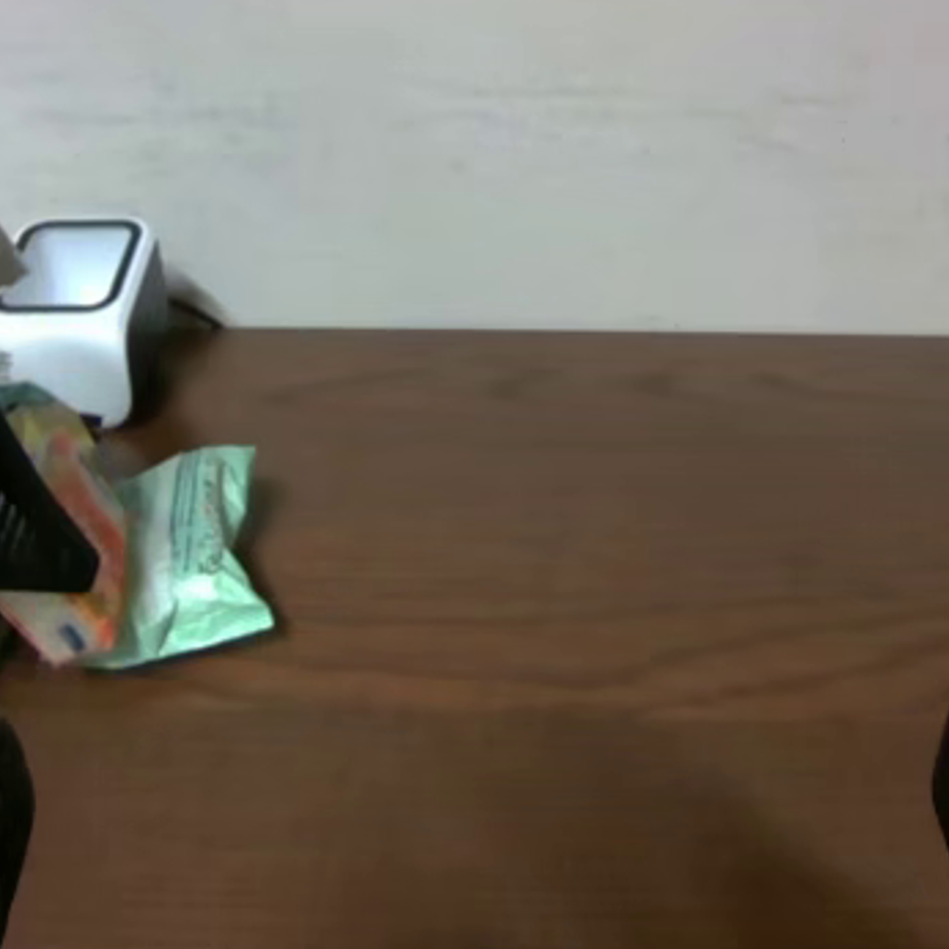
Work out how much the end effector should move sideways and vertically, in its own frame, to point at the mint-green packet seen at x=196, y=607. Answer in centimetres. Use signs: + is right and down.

[-10.1, 11.2]

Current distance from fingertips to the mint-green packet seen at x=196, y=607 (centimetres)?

25.5

